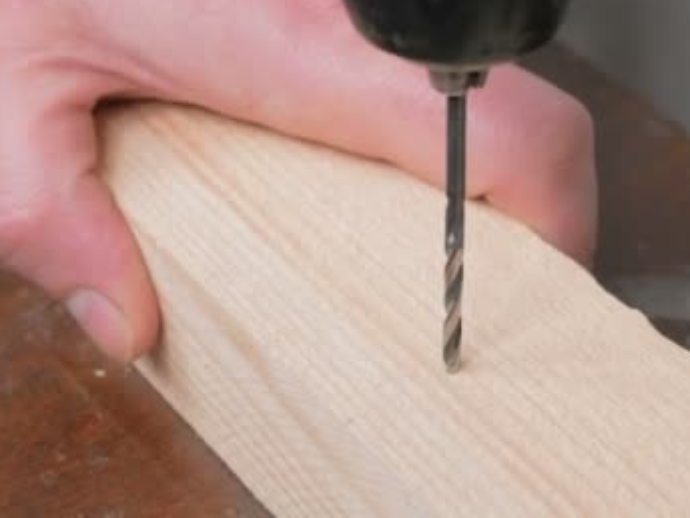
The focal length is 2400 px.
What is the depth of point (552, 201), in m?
0.470
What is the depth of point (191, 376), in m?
0.480
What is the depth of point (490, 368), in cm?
43.3
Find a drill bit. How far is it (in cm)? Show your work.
Pixel: (454, 231)
Edges: (452, 372), (458, 93)
Size in the image = √((458 − 452)² + (372 − 93)²) = 279 px
True size ≈ 4.9 cm
Depth = focal length × true size ÷ size in the image = 2400 × 4.9 ÷ 279 = 42.2 cm
